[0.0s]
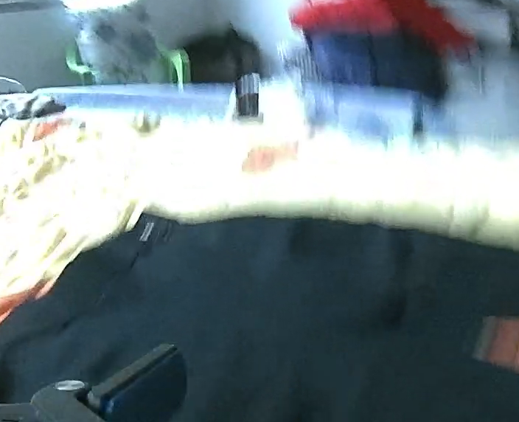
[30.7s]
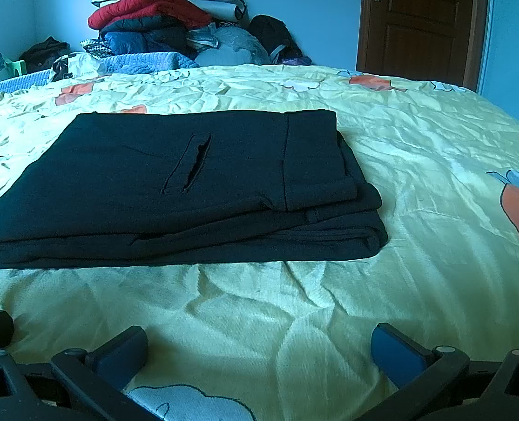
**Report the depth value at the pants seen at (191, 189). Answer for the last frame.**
209mm

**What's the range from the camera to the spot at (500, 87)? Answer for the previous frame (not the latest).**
1923mm

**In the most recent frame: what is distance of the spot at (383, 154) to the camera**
301mm

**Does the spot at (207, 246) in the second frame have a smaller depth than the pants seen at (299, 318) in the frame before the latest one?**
Yes

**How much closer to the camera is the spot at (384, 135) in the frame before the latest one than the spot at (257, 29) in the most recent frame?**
963mm

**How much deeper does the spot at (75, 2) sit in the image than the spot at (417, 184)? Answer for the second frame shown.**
1917mm

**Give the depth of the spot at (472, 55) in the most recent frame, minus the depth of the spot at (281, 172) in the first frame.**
464mm

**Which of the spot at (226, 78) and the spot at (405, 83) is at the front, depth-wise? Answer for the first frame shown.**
The spot at (405, 83)

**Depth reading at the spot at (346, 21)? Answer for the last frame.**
2134mm

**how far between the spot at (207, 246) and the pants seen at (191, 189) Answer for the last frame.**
43mm

